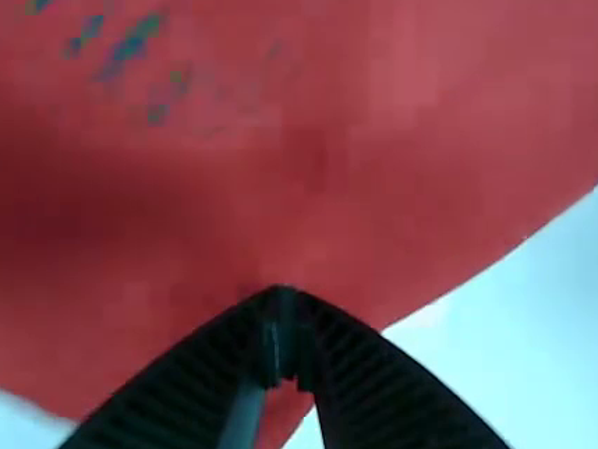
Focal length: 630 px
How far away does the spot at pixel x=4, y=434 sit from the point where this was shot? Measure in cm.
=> The camera is 18 centimetres from the spot at pixel x=4, y=434.
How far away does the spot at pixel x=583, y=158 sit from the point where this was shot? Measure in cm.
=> The camera is 14 centimetres from the spot at pixel x=583, y=158.
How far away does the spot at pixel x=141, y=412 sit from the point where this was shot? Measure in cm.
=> The camera is 10 centimetres from the spot at pixel x=141, y=412.
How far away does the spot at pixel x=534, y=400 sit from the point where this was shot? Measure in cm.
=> The camera is 18 centimetres from the spot at pixel x=534, y=400.
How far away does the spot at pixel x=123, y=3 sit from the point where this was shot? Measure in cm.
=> The camera is 12 centimetres from the spot at pixel x=123, y=3.
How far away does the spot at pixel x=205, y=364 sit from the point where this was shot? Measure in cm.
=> The camera is 11 centimetres from the spot at pixel x=205, y=364.
